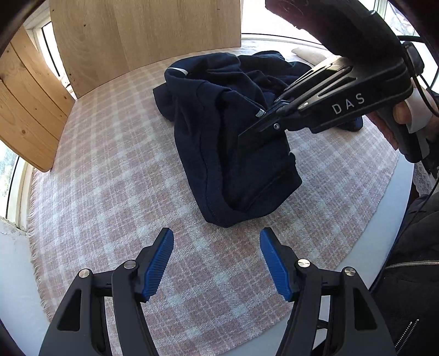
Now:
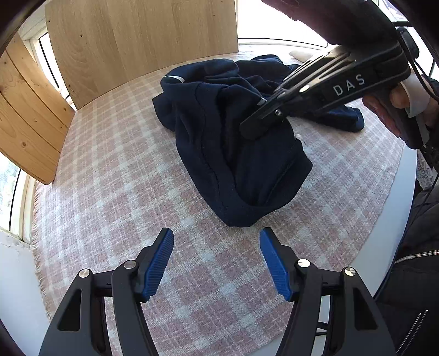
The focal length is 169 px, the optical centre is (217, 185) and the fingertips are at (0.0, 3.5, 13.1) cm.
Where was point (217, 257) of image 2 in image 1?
[211, 246]
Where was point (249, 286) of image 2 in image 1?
[241, 276]
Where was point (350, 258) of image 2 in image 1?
[342, 254]
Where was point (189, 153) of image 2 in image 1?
[186, 144]
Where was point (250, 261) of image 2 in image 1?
[243, 252]
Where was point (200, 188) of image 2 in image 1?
[195, 180]
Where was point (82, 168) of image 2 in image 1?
[81, 156]
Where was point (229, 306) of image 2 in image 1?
[222, 296]
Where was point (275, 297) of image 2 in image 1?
[267, 288]
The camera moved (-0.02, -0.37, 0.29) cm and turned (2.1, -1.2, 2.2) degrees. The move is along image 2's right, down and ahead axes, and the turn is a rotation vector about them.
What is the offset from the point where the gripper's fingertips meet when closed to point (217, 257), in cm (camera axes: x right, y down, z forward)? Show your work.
Same point in image 1: (211, 246)
Lens distortion: small
With the camera's turn undone = (211, 246) rotated by (-2.1, 1.2, -2.2) degrees = (217, 253)
Disparity in y = 253 - 257 = -4 px, too small to triangulate
Depth ≈ 14.7 cm
Right of the camera ≈ 0.1 cm
Down from the camera ≈ 6.7 cm
Offset = (right, down, depth) - fingertips = (0.1, 6.7, 14.7) - (0.0, 3.5, 13.1) = (0.1, 3.2, 1.6) cm
Would closing now pinch that exact spot? no
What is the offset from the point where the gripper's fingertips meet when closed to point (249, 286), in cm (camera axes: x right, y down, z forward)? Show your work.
Same point in image 1: (241, 276)
Lens distortion: too large to triangulate
Depth ≈ 13.2 cm
Right of the camera ≈ 2.9 cm
Down from the camera ≈ 9.2 cm
Offset = (right, down, depth) - fingertips = (2.9, 9.2, 13.2) - (0.0, 3.5, 13.1) = (2.9, 5.7, 0.1) cm
Would closing now pinch that exact spot? no
